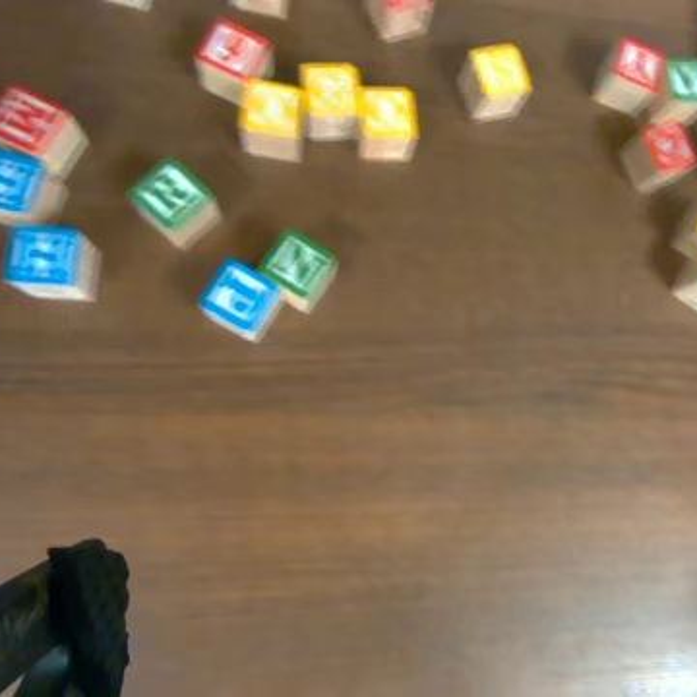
If this photo were mirrored horizontally, on which side of the gripper would the green-faced cube at column 299, row 264 appear, right or left? -> Right
A vertical line starts at the photo's centre and slides sideways. To cross the blue-faced cube at column 242, row 299 before reaching a side edge, which way should it slide, left or right? -> Left
If the blue-faced cube at column 242, row 299 must leave the photo by the nearest side, which way does it travel, left or right? -> Left
Which direction, right or left as seen in the image, should the red-faced cube at column 31, row 126 be nudged to get it closer to the green-faced cube at column 299, row 264? -> Right
